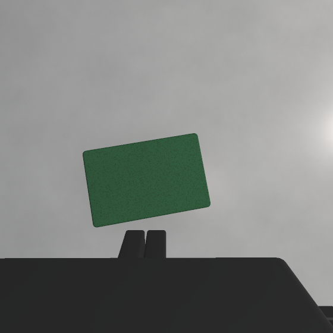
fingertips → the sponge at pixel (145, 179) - 117 millimetres.
